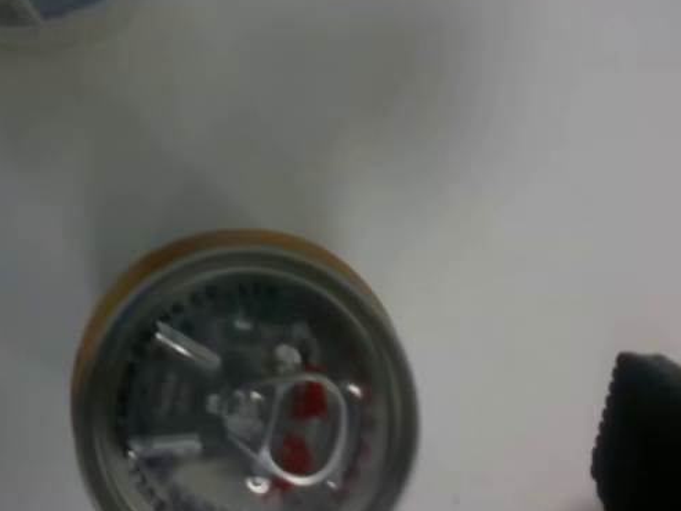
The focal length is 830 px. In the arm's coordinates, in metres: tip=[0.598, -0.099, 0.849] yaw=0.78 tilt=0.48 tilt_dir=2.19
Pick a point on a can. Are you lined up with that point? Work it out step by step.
Can: at (246, 405)
Going straight down, the gripper lands at: (250, 399)
Offset right in the image ~ -0.001 m
Offset up in the image ~ -0.001 m
Image right, in the arm's axes = (cos(yaw), sin(yaw)) = (cos(0.78), sin(0.78)) = (0.711, 0.703)
Image up, in the arm's axes = (-sin(yaw), cos(yaw)) = (-0.703, 0.711)
Move = offset right * image right + offset up * image up = -0.001 * (0.711, 0.703) + (-0.001) * (-0.703, 0.711) = (0.000, -0.001) m
New position = tip + move = (0.598, -0.099) + (0.000, -0.001) = (0.598, -0.100) m
Distance to move = sqrt(0.000**2 + (-0.001)**2) = 0.001 m
Lined up (within 0.02 m)? 0.001 < 0.02, so yes
